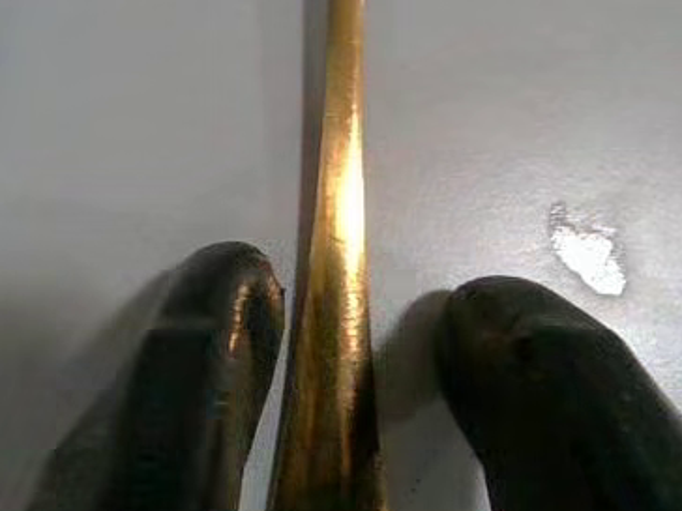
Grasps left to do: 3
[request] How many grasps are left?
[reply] 3 grasps
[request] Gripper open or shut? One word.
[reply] Open
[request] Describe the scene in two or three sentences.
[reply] A shiny, gold-coloured metal piece runs up the middle of the view, getting narrower toward the top. Two dark gripper fingers sit on either side of it, over a plain grey surface. A bright, irregular patch shows on the surface to the right.
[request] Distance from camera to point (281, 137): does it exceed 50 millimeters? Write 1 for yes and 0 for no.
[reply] 1
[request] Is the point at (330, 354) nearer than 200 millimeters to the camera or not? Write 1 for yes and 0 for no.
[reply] 1
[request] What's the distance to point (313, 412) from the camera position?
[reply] Looks like 101 millimeters.
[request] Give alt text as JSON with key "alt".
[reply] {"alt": "Two dark gripper fingers on either side of a shiny gold-coloured metal piece on a grey surface"}
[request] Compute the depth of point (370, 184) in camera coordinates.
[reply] Maybe 109 millimeters.
